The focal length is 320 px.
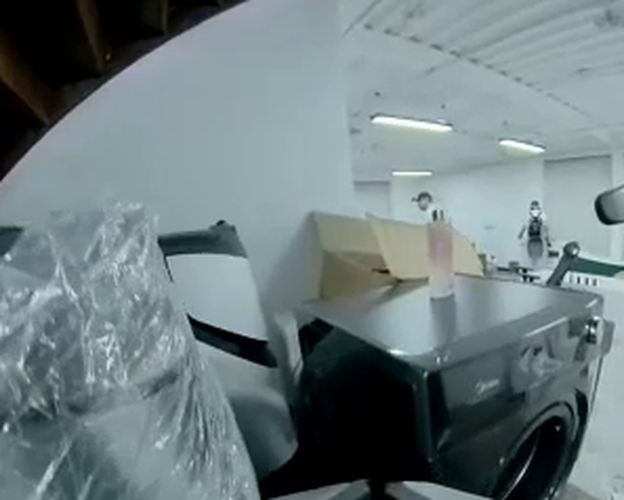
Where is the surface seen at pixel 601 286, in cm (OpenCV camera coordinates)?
(305.4, 22.6, 252.3)

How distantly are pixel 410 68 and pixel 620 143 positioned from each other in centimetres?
420.7

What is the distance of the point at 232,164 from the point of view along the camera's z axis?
1.44 m

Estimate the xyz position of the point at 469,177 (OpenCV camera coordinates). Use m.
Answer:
(3.022, -1.549, 5.857)

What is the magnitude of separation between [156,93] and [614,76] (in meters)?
3.87

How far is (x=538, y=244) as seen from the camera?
168.03 inches

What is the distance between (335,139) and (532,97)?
3137 mm

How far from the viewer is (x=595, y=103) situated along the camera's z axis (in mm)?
2975

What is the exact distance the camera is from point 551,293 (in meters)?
0.60

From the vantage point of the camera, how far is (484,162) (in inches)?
225.57

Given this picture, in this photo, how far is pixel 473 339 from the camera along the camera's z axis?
0.41 meters

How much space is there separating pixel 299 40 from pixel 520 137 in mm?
4728

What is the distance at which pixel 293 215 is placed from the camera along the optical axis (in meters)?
1.58

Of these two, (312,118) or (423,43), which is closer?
(312,118)

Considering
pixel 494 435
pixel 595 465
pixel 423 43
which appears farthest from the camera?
pixel 423 43

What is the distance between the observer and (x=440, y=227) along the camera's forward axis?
69.9 centimetres

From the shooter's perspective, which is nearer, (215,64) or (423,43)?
(215,64)

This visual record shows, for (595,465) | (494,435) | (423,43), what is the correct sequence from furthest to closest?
(423,43), (595,465), (494,435)

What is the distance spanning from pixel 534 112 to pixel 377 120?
218.1 centimetres

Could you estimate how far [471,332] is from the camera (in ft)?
1.41

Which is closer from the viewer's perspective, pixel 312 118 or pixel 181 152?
pixel 181 152

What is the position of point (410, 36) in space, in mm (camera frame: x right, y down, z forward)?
(723, -1794, 2404)

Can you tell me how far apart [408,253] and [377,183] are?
532.9cm
